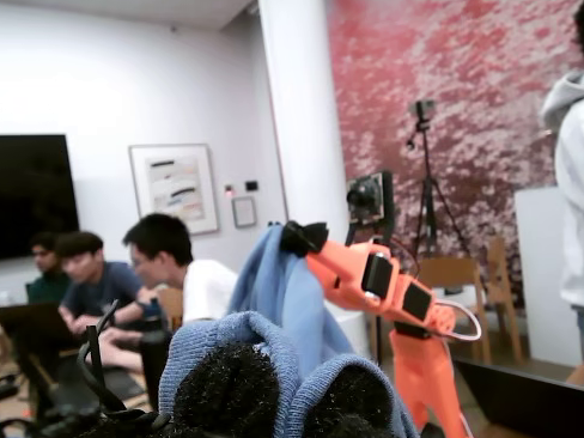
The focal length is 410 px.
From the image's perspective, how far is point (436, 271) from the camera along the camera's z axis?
66.22 inches

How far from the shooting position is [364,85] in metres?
2.36

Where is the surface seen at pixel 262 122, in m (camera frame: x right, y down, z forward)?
(-0.247, -0.806, 3.450)

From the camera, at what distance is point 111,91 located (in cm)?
285.4

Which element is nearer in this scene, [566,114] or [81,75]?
[566,114]

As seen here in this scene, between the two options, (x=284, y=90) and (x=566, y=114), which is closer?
(x=566, y=114)

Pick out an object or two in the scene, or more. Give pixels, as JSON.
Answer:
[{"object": "T-shirt", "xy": [278, 290]}]

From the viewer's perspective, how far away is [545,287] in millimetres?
1720

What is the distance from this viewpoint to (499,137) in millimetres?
1819

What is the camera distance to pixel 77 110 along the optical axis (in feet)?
9.00

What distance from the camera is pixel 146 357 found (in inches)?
34.21

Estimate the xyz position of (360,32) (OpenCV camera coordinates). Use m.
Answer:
(0.385, -1.046, 2.337)

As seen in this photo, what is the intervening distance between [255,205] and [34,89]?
1.70 metres

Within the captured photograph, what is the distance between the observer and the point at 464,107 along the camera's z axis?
191.8cm

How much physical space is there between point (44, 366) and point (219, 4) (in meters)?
2.62

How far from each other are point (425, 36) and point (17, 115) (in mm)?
2437

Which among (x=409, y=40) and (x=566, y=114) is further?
(x=409, y=40)

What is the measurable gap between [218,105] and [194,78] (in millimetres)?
264
